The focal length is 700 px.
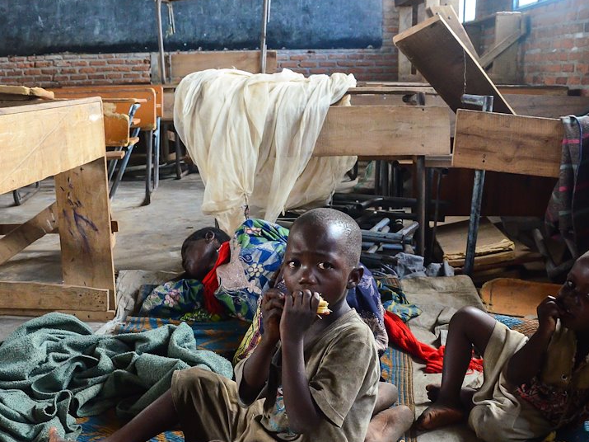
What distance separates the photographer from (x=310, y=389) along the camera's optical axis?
1.57 metres

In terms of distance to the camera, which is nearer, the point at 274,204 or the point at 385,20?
the point at 274,204

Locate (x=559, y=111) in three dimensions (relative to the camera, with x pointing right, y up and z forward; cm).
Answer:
(163, 67, 457)

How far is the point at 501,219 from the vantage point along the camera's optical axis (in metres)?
4.84

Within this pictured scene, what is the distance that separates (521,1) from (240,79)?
4.05m

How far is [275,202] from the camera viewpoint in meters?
3.67

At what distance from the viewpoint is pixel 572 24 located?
5427mm

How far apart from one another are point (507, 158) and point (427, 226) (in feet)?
4.18

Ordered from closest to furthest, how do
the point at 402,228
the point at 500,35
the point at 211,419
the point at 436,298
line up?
1. the point at 211,419
2. the point at 436,298
3. the point at 402,228
4. the point at 500,35

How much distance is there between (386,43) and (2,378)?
343 inches

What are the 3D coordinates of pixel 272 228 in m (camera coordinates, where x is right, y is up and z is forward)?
(-0.10, -0.03, 3.14)

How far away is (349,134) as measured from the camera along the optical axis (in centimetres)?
371

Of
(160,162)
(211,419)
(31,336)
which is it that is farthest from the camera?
(160,162)

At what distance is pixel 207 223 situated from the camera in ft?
17.7

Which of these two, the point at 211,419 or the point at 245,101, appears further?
the point at 245,101

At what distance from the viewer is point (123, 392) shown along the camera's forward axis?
2239 millimetres

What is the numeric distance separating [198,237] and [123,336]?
97cm

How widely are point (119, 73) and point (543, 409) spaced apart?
8988 mm

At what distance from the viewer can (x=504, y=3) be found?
7.07 meters

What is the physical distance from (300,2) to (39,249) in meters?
6.53

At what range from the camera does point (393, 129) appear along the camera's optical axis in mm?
3713

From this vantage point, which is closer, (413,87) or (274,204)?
(274,204)

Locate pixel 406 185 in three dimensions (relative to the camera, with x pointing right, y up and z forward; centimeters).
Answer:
(89, 28, 576)
